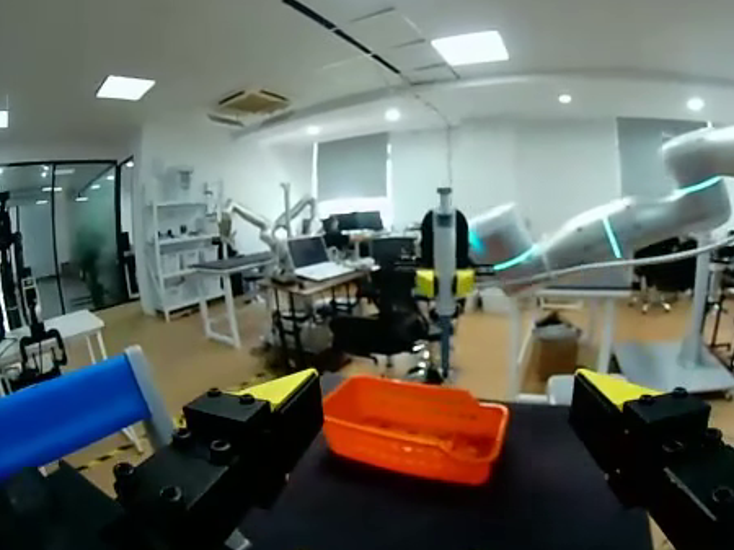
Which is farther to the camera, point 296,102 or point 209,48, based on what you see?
point 296,102

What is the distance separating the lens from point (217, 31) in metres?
2.022

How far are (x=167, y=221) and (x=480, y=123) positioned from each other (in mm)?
4792

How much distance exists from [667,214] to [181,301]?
4.883 m

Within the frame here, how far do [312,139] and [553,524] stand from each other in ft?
21.130

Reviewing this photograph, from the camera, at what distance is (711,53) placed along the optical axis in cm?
135.0

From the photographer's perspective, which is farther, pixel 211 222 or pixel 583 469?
pixel 211 222

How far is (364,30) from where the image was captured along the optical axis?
2.270 m

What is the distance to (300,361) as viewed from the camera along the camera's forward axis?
8.120 feet

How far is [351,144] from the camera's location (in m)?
6.016

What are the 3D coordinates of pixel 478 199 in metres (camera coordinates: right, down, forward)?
(1.667, -1.133, 4.938)

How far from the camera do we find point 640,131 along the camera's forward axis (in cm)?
354.8

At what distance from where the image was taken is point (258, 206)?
563.1cm

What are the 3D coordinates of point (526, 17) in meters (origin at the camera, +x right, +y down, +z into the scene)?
(1.084, -1.942, 1.856)

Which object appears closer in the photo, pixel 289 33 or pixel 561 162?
pixel 289 33

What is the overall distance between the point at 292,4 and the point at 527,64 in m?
2.375

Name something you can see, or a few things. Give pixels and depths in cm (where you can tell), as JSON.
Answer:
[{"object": "orange bin", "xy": [413, 433]}, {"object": "pipette", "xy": [444, 240], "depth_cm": 36.5}]

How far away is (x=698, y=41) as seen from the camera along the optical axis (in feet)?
4.289
